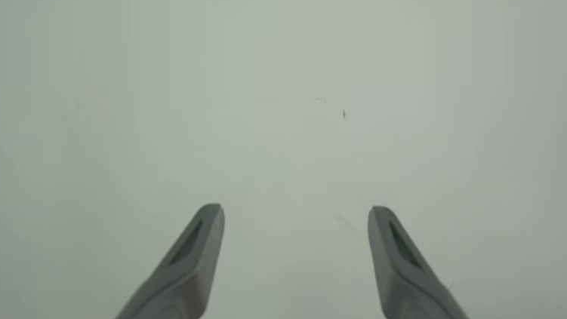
If I'm looking through this camera, how far away is the spot at (254, 250)? 569mm.
Find the depth of the spot at (31, 70). 570mm.
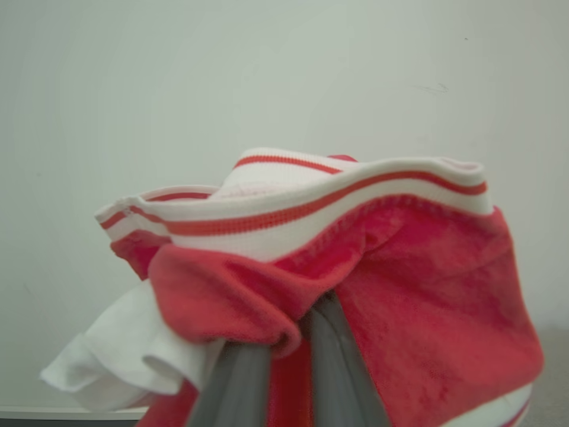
If I'm looking through this camera, how far away is the spot at (517, 19)? 580mm.
Find the depth of the spot at (396, 119). 601mm.
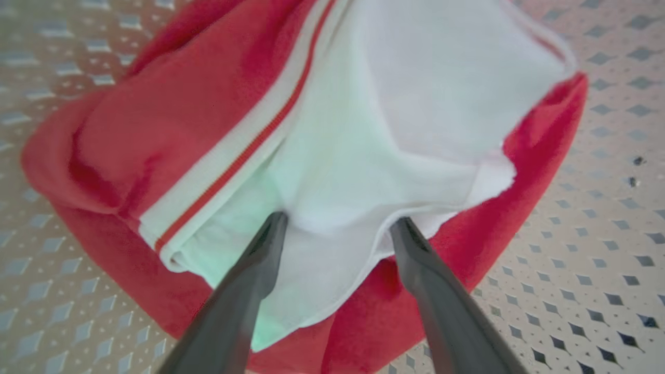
If I'm looking through this camera, how far away is the spot at (566, 193)? 136mm.
Find the depth of the spot at (559, 294). 132mm.
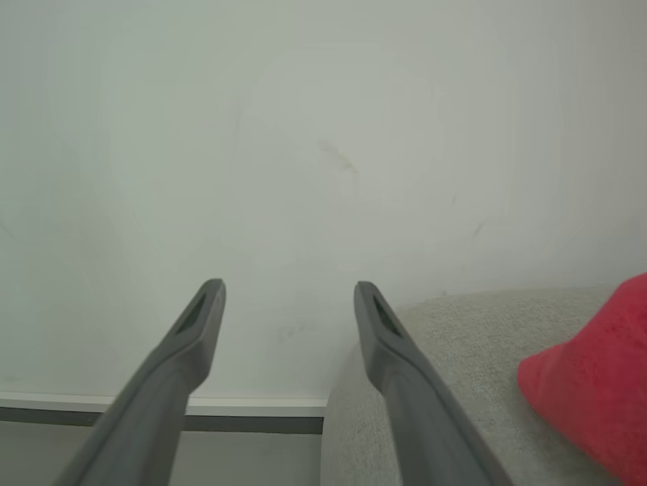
If I'm looking through this camera, how far away is the spot at (1, 120)? 333mm.
Find the depth of the spot at (282, 102). 341mm.
